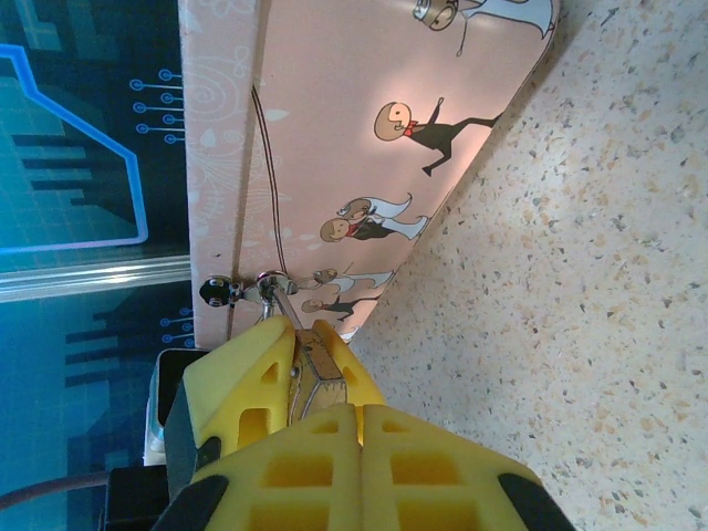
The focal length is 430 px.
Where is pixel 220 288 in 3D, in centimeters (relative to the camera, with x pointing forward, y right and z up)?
(16.5, -5.1, -0.7)

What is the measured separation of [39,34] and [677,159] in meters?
0.677

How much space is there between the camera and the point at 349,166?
13.8 centimetres

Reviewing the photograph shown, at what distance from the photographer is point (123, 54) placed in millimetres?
569

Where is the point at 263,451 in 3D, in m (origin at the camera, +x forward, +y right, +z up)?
(0.072, -0.015, -0.030)

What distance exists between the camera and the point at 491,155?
16.1 centimetres

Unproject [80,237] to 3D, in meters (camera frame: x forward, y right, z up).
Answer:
(0.794, -0.509, 0.060)

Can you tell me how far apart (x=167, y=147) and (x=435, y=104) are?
2.233 feet

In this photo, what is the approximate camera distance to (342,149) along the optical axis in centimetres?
13.1

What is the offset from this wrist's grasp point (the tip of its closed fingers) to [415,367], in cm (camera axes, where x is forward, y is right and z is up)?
(13.8, 3.0, -1.8)

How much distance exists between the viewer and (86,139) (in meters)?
0.648

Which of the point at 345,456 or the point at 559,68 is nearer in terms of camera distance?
the point at 345,456

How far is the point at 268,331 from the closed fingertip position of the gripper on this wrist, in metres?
0.046

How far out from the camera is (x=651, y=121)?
10.8 centimetres

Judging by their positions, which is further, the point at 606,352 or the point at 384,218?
the point at 384,218

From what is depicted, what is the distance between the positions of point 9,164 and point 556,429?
2.609ft

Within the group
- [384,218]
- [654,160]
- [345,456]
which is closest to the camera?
[345,456]

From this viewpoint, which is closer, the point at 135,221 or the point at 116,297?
the point at 135,221

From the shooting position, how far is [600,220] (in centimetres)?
12.4

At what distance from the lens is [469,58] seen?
0.385 feet

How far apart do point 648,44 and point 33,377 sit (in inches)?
36.20

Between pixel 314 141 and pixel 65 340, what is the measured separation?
856 mm

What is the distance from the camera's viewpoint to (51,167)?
2.184ft

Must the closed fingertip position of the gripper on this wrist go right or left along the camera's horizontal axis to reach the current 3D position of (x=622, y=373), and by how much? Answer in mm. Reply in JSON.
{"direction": "right", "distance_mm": 75}

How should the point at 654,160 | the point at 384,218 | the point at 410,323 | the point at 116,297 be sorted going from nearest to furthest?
the point at 654,160 < the point at 384,218 < the point at 410,323 < the point at 116,297

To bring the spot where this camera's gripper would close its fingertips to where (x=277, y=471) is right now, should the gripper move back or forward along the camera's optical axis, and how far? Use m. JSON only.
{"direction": "back", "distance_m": 0.021}

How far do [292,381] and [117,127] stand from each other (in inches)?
26.57
